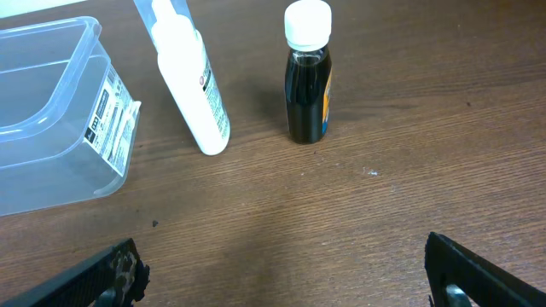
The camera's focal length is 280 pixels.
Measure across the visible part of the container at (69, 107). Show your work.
Physical size ≈ 16.3 cm
Opposite edges: (69, 19), (69, 202)
Apparent size = 202 - 19 = 183 px
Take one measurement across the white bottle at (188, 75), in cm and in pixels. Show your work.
Physical size ≈ 3.5 cm
Opposite edges: (166, 83), (211, 68)
Apparent size = sqrt((211 - 166)^2 + (83 - 68)^2) = 47 px
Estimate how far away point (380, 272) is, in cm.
18.2
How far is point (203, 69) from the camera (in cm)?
19.7
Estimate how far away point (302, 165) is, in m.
0.238
